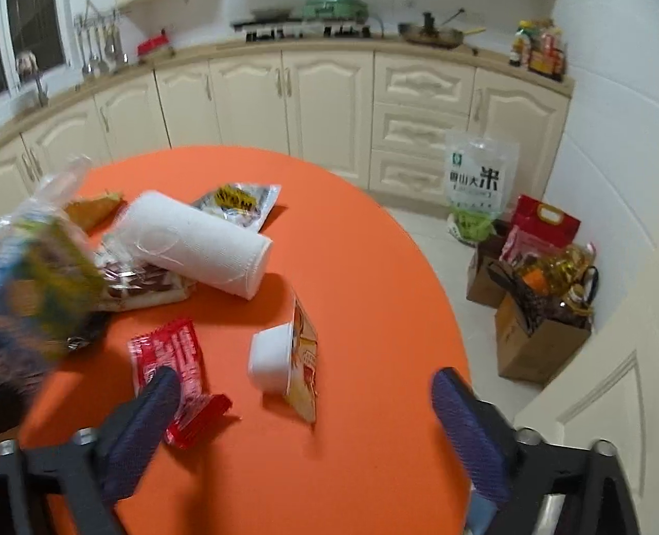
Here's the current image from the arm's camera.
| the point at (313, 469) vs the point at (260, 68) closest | The point at (313, 469) |
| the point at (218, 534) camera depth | 3.3 inches |
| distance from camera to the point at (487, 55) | 44.5 inches |
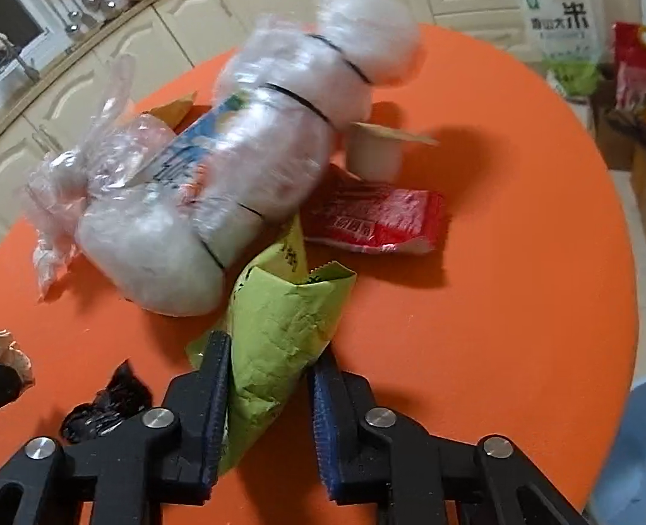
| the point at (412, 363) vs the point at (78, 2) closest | The point at (412, 363) |
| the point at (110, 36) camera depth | 56.6 inches |
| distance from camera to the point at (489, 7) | 44.2 inches |
